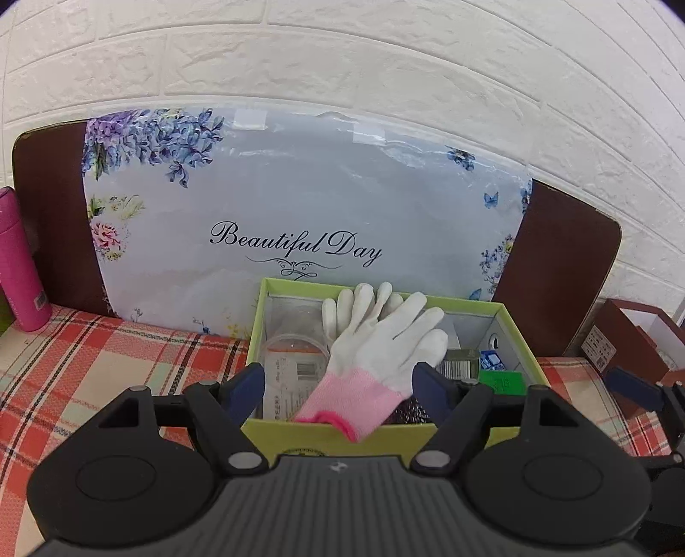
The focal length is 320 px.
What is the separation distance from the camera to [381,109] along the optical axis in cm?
26.5

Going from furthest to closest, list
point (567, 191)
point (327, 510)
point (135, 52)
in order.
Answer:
point (567, 191), point (135, 52), point (327, 510)

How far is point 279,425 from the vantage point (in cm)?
19.2

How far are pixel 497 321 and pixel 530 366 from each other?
0.082 metres

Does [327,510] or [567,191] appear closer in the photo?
[327,510]

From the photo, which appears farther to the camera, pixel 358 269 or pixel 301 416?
pixel 358 269

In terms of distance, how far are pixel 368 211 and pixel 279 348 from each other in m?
0.171

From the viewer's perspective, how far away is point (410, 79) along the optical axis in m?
0.247

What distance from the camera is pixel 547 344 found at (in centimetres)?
41.7

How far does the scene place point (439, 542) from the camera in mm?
36

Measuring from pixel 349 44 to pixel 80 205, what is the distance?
0.331 metres

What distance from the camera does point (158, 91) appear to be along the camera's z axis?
0.234 meters

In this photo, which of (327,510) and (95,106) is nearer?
(327,510)

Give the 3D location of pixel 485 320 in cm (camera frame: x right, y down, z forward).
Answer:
(18.0, 3.7, 35.7)

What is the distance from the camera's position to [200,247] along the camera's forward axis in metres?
0.306

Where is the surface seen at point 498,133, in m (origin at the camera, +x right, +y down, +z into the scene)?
(0.169, -0.165, 0.275)

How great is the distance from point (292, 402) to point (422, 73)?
0.338 metres

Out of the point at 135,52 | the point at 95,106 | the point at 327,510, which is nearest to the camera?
the point at 327,510

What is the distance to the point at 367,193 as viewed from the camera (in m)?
0.287

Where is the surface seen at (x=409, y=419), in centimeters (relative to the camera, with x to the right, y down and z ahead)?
(5.4, 9.8, 22.3)

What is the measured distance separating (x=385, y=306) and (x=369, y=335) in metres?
0.055

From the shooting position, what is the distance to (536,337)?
407mm

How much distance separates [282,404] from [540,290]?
0.347 meters
